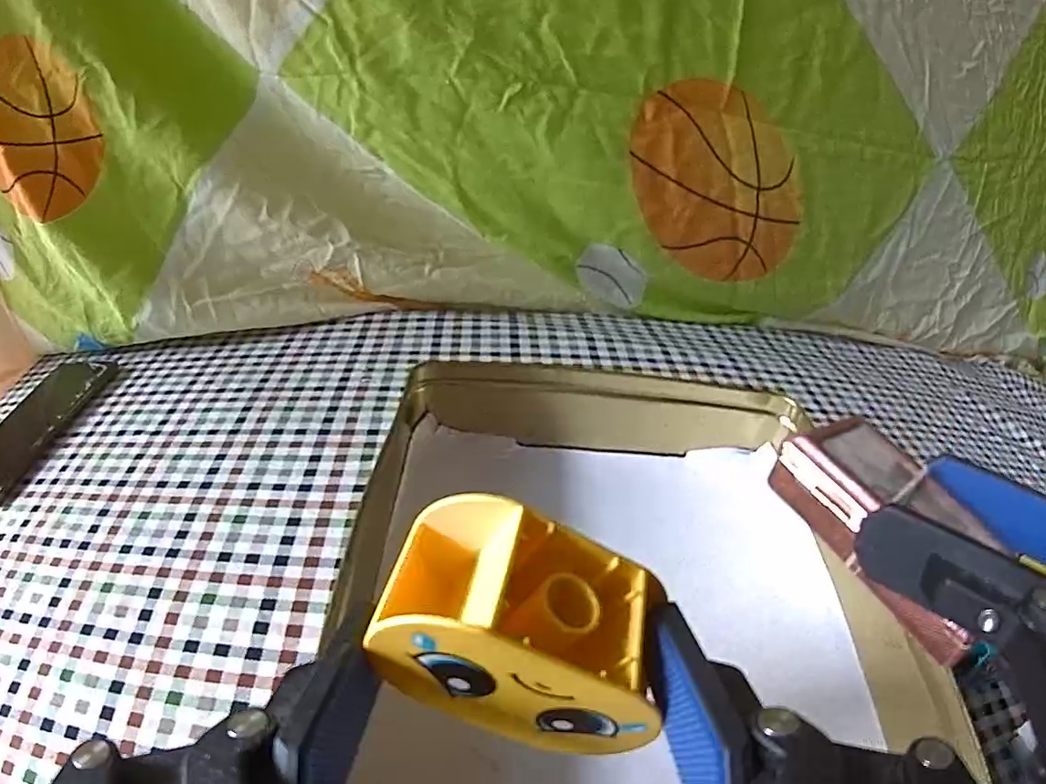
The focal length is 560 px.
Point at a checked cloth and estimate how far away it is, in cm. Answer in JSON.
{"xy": [151, 583], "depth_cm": 20.7}
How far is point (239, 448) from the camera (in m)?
0.284
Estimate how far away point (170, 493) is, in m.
0.252
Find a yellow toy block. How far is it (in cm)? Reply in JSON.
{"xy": [506, 621], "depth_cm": 9.3}
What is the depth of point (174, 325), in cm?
35.7
